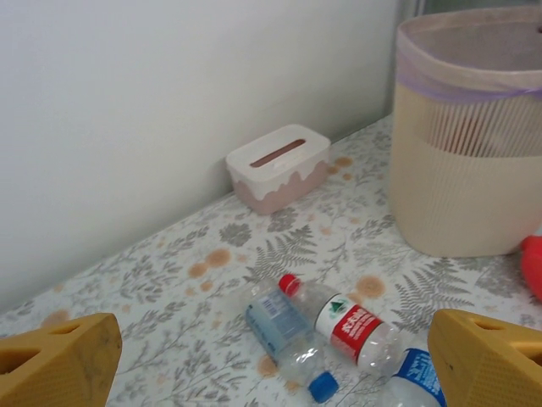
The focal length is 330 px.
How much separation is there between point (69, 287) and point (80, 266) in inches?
2.85

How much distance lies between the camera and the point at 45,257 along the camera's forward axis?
57.1cm

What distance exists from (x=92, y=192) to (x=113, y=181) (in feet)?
0.12

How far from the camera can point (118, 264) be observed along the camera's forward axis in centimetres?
58.2

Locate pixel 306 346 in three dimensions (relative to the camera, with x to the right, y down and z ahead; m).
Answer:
(0.047, 0.169, 0.395)

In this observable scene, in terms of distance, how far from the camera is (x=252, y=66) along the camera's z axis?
0.63m

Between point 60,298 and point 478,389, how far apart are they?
2.018 feet

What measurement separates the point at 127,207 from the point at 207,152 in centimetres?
18.4

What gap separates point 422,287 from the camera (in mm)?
491

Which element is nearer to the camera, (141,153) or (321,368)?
(321,368)

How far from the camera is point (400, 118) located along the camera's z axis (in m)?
0.47

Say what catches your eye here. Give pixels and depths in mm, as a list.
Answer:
- red-labelled bottle (353,325): 388 mm
- blue-labelled bottle (283,326): 408 mm

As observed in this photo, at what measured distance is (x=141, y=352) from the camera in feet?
1.50

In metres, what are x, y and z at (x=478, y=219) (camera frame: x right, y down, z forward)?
(0.292, 0.022, 0.458)

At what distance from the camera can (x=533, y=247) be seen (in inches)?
18.59

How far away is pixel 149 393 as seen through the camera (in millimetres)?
416

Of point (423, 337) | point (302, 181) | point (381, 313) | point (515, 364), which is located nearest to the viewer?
point (515, 364)

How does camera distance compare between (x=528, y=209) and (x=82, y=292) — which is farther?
(x=82, y=292)
